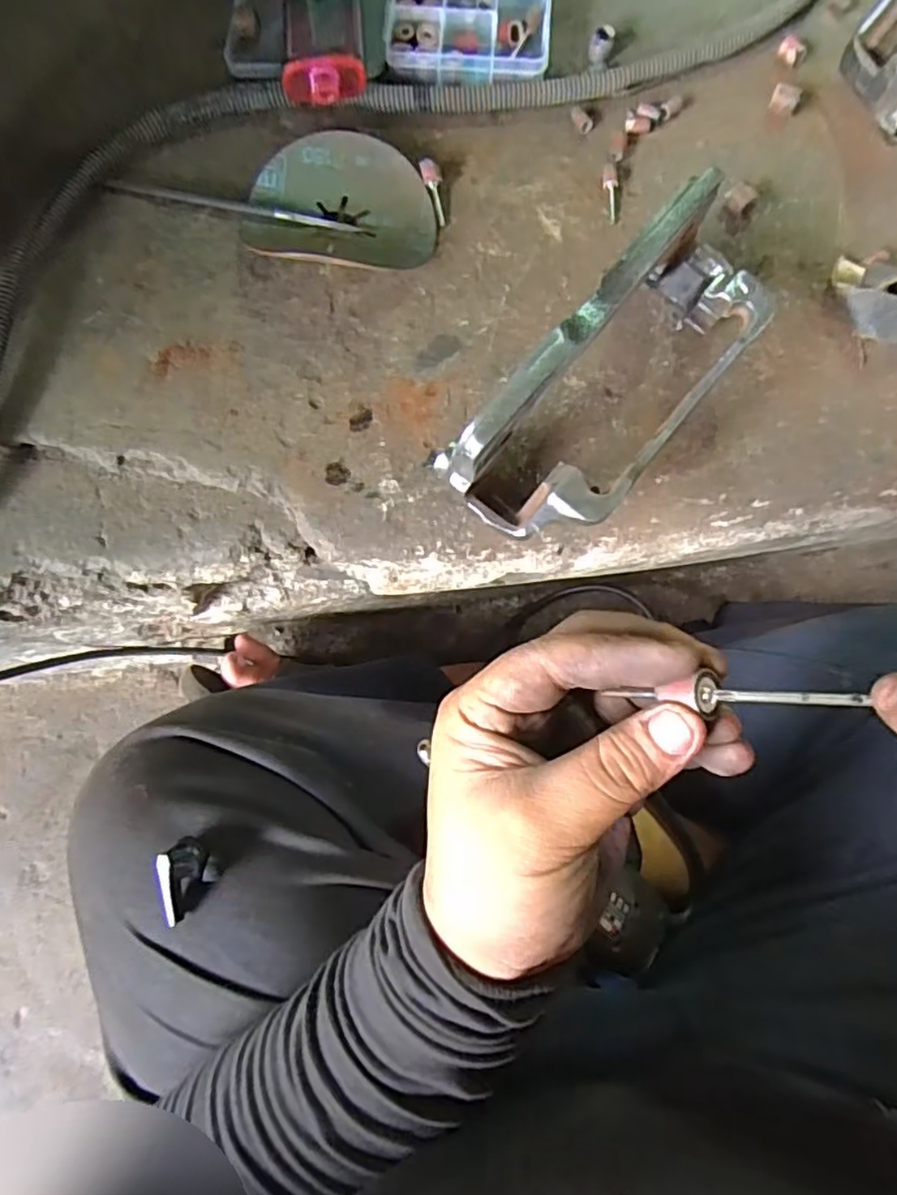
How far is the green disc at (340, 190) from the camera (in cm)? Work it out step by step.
Opposite edges: (240, 229), (440, 229)
Physical size ≈ 11.6 cm
Apparent size = 440 - 240 = 200 px
Focal length ≈ 650 px
Distance from the camera = focal length * physical size / apparent size = 650 * 11.6 / 200 = 37.7 cm
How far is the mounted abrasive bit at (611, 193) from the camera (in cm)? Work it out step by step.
Opposite edges: (612, 162), (611, 224)
Physical size ≈ 3.6 cm
Apparent size = sqrt((612 - 611)^2 + (224 - 162)^2) = 62 px
Distance from the camera = focal length * physical size / apparent size = 650 * 3.6 / 62 = 37.7 cm
